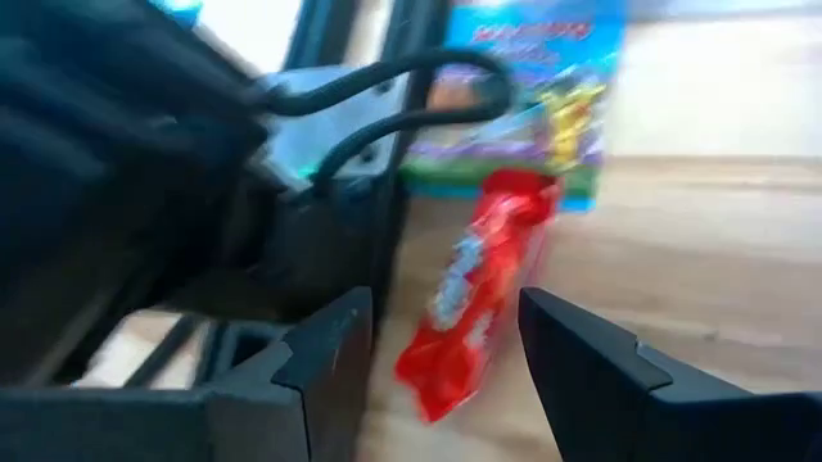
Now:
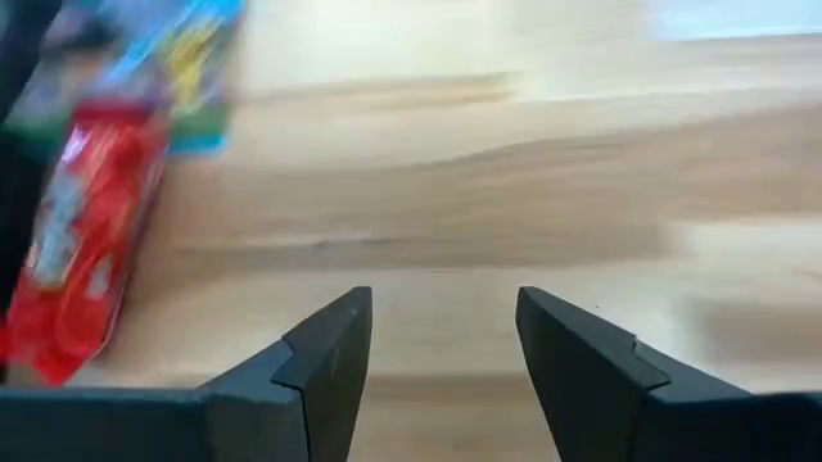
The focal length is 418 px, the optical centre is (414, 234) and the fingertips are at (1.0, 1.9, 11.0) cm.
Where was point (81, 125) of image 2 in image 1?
[491, 188]
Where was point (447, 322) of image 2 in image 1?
out of view
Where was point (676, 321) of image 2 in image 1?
out of view
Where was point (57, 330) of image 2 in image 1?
[439, 372]
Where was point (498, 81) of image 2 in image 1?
out of view
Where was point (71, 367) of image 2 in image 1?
[444, 409]
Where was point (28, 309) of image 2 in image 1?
[421, 348]
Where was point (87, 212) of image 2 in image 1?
[482, 268]
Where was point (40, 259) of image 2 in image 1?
[440, 303]
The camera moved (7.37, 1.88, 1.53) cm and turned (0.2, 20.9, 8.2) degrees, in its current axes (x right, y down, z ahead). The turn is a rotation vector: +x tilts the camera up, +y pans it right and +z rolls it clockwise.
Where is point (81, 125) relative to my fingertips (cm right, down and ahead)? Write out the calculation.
Match in image 1: (491, 188)
Lens distortion: small
Without the rotation = (491, 188) rotated by (-0.2, -20.9, -8.2) degrees = (330, 190)
Disparity in x = 330 - 81 = 249 px
Pixels from centre = 330 - 414 = -84 px
Depth = (focal length * move right - pixels from centre * move ahead) / disparity = (418 * 7.37 - (-84) * 1.53) / 249 = (3080.66 - (-128.52)) / 249 = 3209.18 / 249 = 12.9 cm
Right of the camera = (x - centre x) * depth / focal length = (81 - 414) * 12.9 / 418 = -10.3 cm
Down from the camera = (y - centre y) * depth / focal length = (125 - 234) * 12.9 / 418 = -3.4 cm
Offset = (right, down, depth) - fingertips = (-10.3, -3.4, 12.9) - (1.0, 1.9, 11.0) = (-11.3, -5.3, 1.9) cm
If I closed now, would that point be between the fingertips? no
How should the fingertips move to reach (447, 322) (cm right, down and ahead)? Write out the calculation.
Match in image 1: out of view, so can't triangulate
Depth by eye: about 12.8 cm
Right of the camera = (x - centre x) * depth / focal length = (447 - 414) * 12.8 / 418 = 1.0 cm
Down from the camera = (y - centre y) * depth / focal length = (322 - 234) * 12.8 / 418 = 2.7 cm
Offset = (right, down, depth) - fingertips = (1.0, 2.7, 12.8) - (1.0, 1.9, 11.0) = (0.0, 0.8, 1.8) cm
If I closed now, would that point be between the fingertips? maybe
